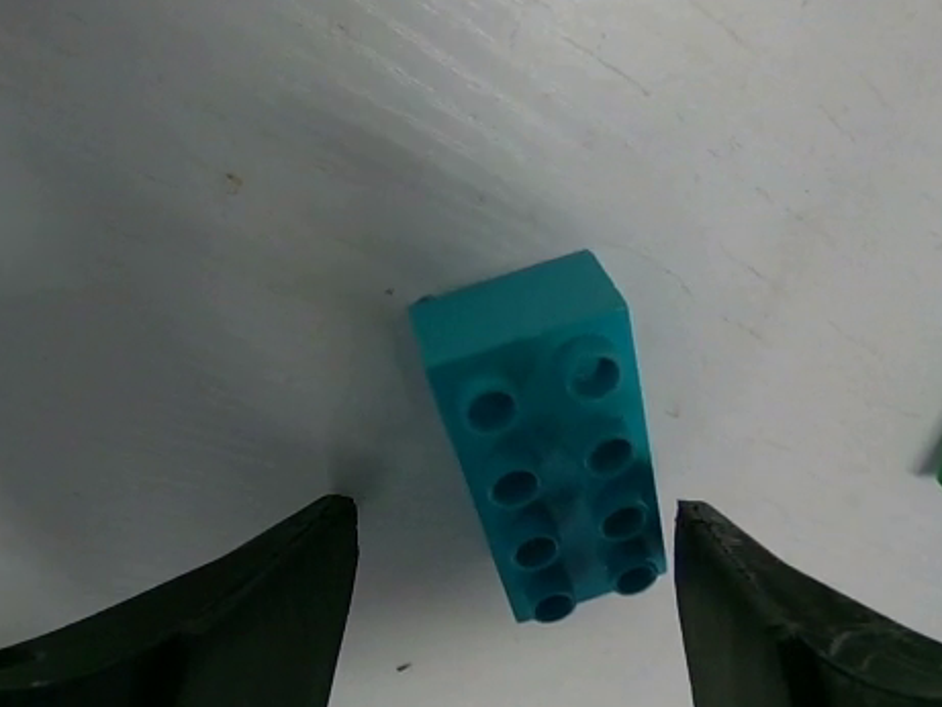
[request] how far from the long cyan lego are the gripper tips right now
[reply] 3 cm
